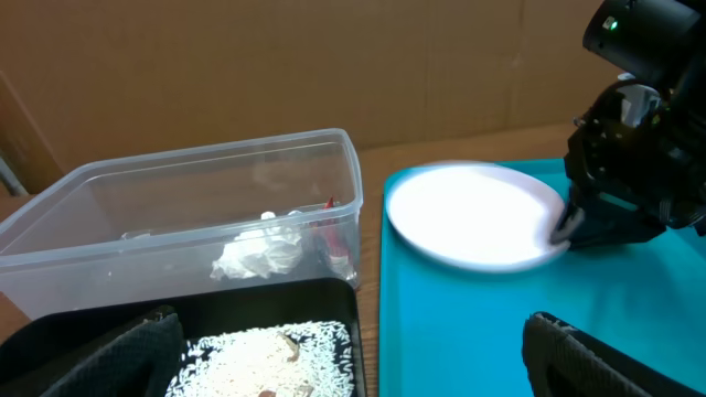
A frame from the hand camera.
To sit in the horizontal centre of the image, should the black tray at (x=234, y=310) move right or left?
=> Right
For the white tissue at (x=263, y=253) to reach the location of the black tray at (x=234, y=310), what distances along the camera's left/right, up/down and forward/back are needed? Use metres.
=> Left by 0.025m, down by 0.047m, forward by 0.005m
